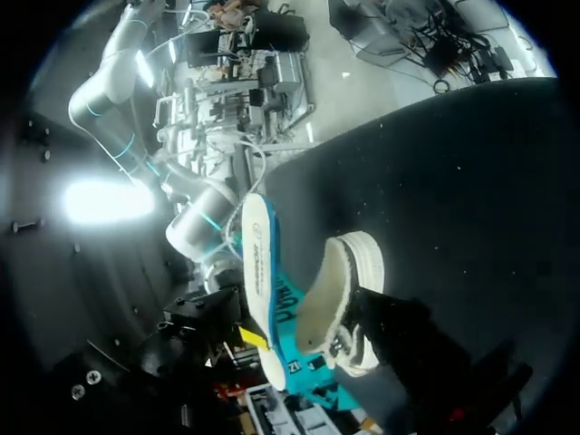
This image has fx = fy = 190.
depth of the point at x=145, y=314 Around 276.6 cm
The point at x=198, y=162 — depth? Around 242.5 cm
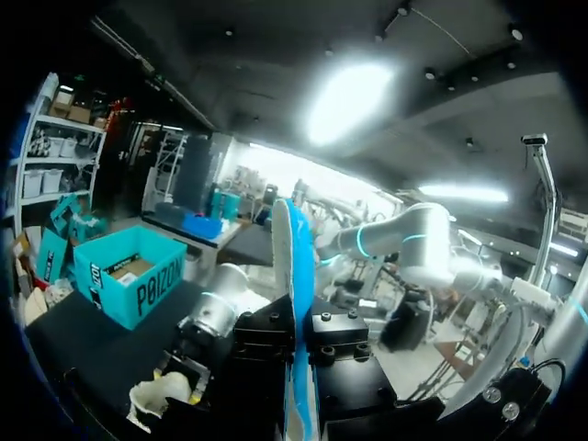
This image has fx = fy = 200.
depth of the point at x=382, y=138 Around 356.2 cm
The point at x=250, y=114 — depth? Around 473.4 cm
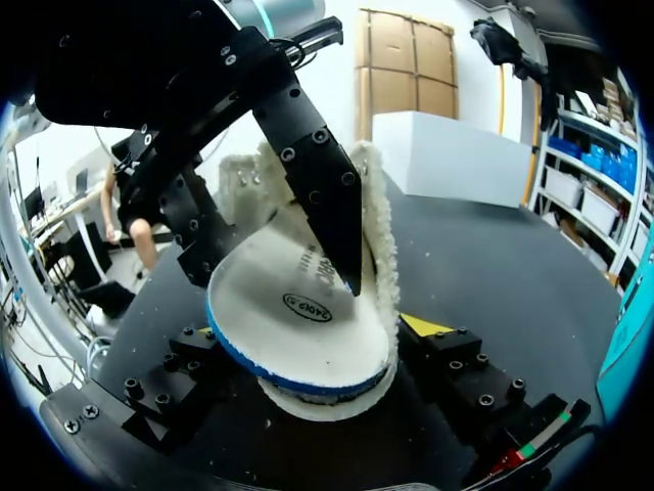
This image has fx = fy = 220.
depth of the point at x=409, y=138 Around 30.3 cm
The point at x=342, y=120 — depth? Around 133.5 cm
